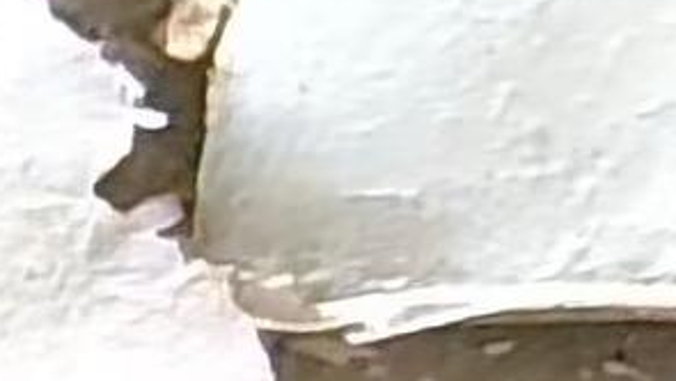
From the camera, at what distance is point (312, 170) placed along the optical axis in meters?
0.369

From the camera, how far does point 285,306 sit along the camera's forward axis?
36.0 cm

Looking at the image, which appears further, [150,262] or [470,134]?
[470,134]

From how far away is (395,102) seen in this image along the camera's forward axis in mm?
372

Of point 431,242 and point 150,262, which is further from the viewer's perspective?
point 431,242

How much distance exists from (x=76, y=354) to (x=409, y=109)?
3.94 inches

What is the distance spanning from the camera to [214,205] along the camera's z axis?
1.228 feet

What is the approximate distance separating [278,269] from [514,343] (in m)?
0.067

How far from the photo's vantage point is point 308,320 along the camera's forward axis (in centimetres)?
35.8

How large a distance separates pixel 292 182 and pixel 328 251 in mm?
19

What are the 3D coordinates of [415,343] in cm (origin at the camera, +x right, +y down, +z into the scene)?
(1.8, 3.6, 39.5)

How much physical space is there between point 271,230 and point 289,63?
1.54 inches

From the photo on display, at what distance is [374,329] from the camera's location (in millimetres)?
361

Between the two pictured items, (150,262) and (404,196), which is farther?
(404,196)

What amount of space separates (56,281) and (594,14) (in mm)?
140

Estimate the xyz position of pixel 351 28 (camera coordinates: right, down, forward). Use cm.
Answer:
(0.3, -3.6, 37.8)

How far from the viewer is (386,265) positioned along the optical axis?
0.354m

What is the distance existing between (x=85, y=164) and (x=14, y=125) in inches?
0.62

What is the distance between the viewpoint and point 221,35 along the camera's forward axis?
381 millimetres

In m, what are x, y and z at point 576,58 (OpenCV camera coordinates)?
(0.053, -0.030, 0.375)

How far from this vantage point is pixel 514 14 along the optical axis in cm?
38.0
